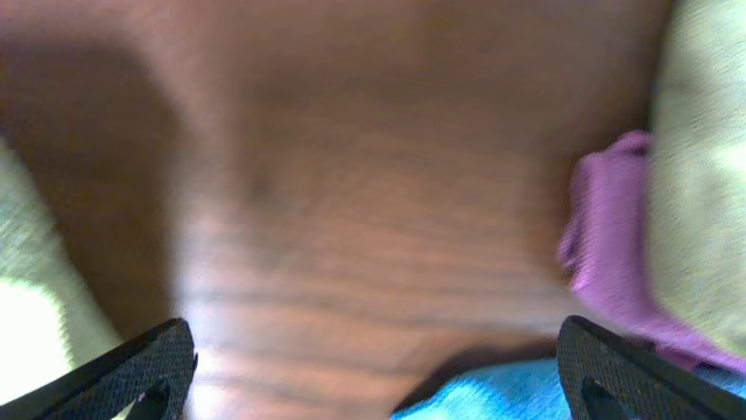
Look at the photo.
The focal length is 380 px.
[request] To get rid of the part of the blue cloth seen at x=511, y=391 with a single half-width crop, which side should I cut away, left or right?
[reply] Right.
[request] Seen through the back of a slide of this image, which side holds the purple cloth seen at x=602, y=245, left or right?
[reply] Left.
